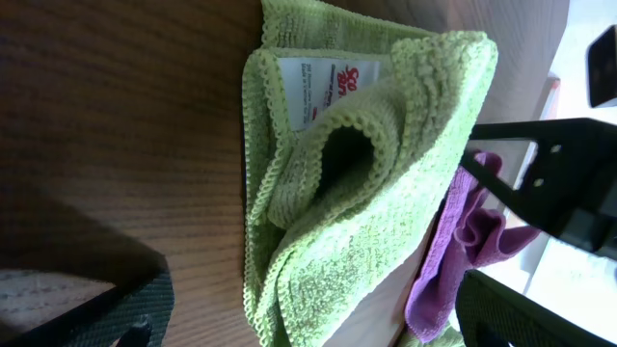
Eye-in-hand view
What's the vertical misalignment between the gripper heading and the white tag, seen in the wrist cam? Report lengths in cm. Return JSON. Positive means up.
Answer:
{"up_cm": 5.5}
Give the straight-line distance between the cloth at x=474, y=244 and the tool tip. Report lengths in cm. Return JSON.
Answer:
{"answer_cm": 36.4}
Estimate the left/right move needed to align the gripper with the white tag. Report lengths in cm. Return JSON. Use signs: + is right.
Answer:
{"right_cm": 0.4}
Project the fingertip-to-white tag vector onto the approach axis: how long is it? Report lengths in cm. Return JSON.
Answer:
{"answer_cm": 3.3}
